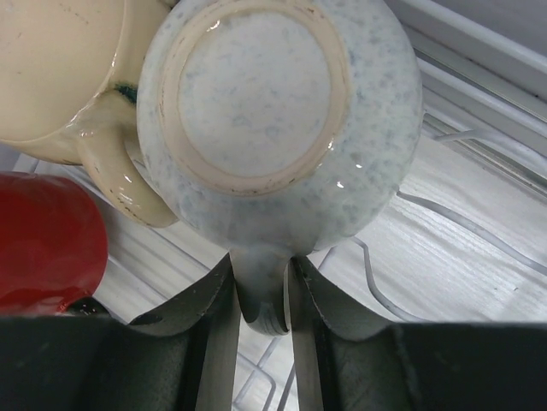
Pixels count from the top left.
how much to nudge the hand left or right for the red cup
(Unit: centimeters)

left by 10.6

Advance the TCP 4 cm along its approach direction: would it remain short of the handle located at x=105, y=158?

no

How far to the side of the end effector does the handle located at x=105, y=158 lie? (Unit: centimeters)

left by 6.0

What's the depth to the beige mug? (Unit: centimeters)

11.0

